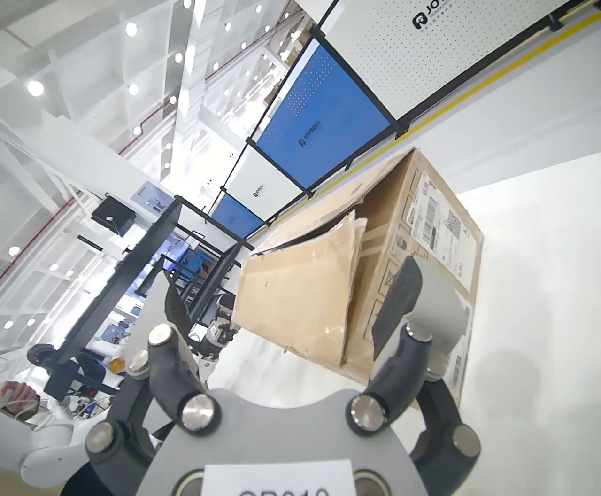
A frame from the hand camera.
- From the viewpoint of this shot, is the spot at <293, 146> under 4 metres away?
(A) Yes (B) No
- (A) Yes
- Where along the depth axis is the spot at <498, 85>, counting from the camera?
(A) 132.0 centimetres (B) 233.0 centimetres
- (A) 132.0 centimetres
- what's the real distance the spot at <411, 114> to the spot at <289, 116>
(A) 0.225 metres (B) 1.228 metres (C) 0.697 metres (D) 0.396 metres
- (B) 1.228 metres
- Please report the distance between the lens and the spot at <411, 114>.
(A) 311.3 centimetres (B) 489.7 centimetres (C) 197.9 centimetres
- (C) 197.9 centimetres
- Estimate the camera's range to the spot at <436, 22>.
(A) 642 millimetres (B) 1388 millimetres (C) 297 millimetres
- (B) 1388 millimetres
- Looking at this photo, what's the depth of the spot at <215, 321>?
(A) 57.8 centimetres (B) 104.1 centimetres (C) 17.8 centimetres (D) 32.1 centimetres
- (A) 57.8 centimetres
